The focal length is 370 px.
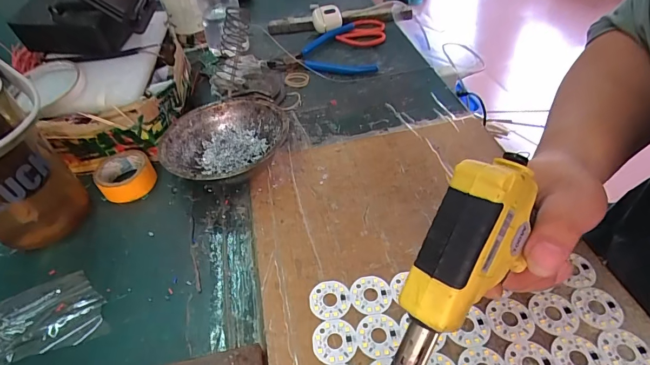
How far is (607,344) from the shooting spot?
242 mm

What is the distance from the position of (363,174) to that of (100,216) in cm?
26.1

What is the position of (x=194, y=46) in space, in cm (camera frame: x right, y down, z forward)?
(-21.0, -22.1, 59.9)

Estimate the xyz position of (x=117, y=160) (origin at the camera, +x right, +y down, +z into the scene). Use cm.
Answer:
(-22.1, -2.3, 39.3)

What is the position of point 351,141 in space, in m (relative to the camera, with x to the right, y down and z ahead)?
(0.029, -0.045, 0.408)

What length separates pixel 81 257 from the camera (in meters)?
0.327

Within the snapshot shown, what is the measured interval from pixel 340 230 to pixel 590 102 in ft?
0.756

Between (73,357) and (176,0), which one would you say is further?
(176,0)

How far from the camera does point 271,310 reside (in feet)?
0.907

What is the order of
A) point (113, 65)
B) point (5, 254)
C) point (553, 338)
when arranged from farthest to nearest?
point (113, 65) → point (5, 254) → point (553, 338)

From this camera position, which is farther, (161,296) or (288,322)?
(161,296)

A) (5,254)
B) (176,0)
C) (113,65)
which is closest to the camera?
(5,254)

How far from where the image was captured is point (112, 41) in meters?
0.418

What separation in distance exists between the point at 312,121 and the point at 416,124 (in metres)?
0.122

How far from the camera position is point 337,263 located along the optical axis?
0.301 meters

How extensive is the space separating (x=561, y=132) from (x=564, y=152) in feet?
0.108

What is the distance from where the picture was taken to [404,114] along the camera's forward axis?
439 mm

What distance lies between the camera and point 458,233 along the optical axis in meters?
0.171

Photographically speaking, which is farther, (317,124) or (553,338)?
(317,124)

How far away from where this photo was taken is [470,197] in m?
0.173

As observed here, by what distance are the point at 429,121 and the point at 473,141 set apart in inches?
2.29

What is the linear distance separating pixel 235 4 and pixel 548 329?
1.826ft

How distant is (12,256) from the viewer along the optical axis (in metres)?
0.334
